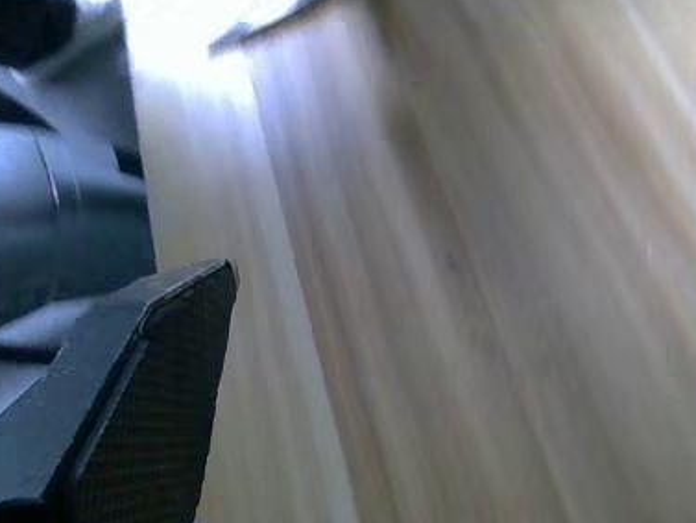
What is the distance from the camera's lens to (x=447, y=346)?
8.66 inches

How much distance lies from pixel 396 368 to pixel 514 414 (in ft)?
0.13

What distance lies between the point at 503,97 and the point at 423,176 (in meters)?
0.04

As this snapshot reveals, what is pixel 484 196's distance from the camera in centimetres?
23.1

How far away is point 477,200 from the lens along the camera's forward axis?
232 millimetres

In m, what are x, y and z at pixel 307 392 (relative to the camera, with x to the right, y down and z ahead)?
(-0.012, 0.041, 0.235)

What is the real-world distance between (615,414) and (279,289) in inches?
4.62

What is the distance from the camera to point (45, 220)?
0.41 metres

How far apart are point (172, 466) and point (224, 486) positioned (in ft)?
0.55

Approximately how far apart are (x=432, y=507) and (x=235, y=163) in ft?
0.48

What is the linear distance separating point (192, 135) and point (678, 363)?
0.20 meters

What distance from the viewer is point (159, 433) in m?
0.08

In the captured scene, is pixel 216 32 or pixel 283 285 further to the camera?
pixel 216 32

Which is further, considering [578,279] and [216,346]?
[578,279]

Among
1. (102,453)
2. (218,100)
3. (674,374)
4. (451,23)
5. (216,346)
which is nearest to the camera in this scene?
(102,453)

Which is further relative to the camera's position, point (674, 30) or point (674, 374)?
point (674, 30)

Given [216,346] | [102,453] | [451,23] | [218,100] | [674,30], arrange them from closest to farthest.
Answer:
[102,453] → [216,346] → [674,30] → [451,23] → [218,100]

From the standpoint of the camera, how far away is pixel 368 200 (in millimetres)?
249

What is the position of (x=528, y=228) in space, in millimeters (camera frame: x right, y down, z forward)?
(56, -11, 221)

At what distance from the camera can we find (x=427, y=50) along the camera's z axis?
260mm

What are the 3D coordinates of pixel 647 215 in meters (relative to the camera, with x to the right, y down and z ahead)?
(0.088, -0.014, 0.206)

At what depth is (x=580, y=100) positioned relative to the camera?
0.747 ft

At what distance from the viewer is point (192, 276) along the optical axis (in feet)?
0.30
